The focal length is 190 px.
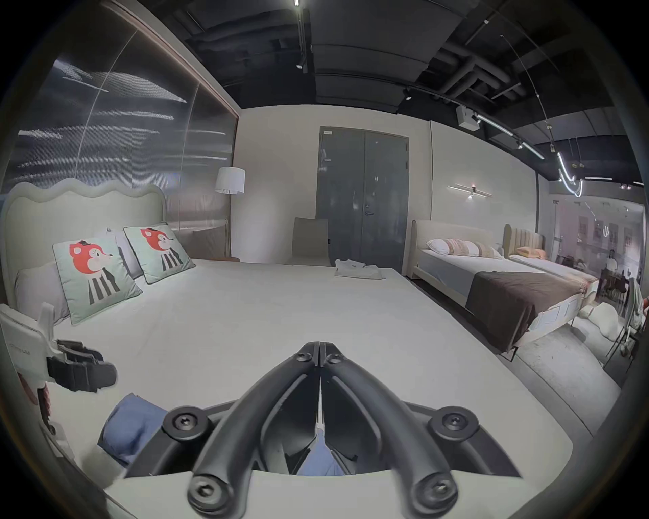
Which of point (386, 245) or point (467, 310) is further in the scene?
point (386, 245)

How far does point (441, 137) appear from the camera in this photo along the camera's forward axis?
2.518 m

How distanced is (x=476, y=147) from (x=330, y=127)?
2859mm

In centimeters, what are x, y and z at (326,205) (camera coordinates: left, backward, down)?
(-3.3, -280.9, -82.8)

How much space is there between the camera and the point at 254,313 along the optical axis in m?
0.644

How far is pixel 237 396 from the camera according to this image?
295 millimetres

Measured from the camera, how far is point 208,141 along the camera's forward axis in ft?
6.194

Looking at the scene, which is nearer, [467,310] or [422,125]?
[467,310]

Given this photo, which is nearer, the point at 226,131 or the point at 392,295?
the point at 392,295

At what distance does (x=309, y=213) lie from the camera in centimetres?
282.1

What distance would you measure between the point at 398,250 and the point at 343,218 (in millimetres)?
1034

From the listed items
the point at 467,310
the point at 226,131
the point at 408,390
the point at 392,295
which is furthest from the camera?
the point at 226,131

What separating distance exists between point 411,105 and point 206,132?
3.273 meters

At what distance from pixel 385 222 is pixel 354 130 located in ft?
5.111

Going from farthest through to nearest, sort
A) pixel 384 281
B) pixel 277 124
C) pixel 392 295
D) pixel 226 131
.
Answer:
pixel 277 124
pixel 226 131
pixel 384 281
pixel 392 295

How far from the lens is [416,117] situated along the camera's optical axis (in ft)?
8.135

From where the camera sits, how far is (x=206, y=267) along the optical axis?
1.186 meters

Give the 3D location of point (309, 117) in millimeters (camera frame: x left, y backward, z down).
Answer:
(233, -2493, -2276)

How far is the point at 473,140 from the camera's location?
2.494 meters

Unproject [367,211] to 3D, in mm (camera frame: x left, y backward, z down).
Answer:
(-656, -2841, -764)

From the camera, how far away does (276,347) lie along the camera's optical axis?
1.554 feet

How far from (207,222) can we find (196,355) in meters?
2.292

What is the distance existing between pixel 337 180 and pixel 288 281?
2.202 metres
